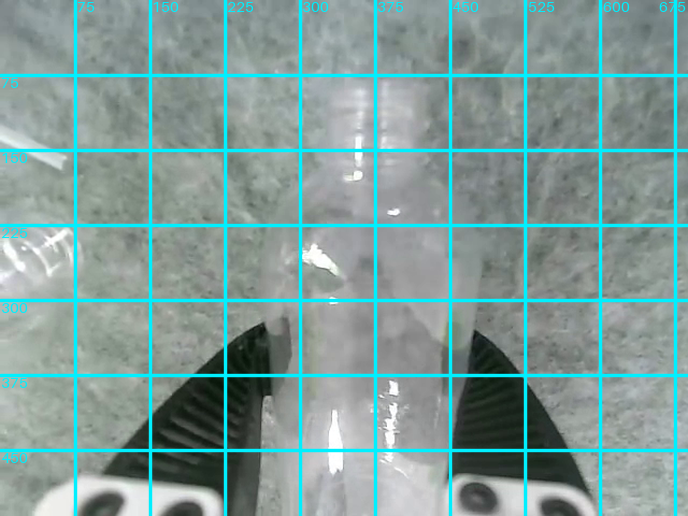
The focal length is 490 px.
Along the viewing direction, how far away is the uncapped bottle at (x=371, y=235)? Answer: That's 11.1 centimetres.
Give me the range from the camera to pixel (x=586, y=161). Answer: Approximately 10.8 centimetres.
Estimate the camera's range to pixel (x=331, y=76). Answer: 10.3 centimetres, roughly.
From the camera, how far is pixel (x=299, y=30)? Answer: The camera is 10.0 centimetres from pixel (x=299, y=30).
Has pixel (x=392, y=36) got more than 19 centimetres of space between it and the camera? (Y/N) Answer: N
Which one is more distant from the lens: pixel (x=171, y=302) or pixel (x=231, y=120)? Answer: Pixel (x=171, y=302) is further away.
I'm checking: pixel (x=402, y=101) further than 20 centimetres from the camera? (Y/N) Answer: N
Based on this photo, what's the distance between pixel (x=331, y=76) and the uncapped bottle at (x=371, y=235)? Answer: 3.5 centimetres or so.
